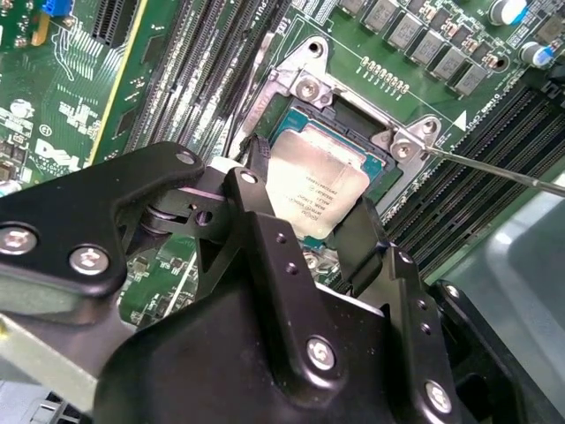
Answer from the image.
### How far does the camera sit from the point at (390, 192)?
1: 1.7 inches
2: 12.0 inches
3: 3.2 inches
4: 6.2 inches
4

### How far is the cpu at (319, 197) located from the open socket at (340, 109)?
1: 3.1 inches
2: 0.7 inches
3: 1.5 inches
3

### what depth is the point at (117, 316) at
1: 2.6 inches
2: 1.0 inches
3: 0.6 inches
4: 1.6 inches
1

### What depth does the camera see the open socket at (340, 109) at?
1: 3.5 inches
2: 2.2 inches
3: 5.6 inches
3

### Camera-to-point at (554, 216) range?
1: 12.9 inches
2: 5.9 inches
2

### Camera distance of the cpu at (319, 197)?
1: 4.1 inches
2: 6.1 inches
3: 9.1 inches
2

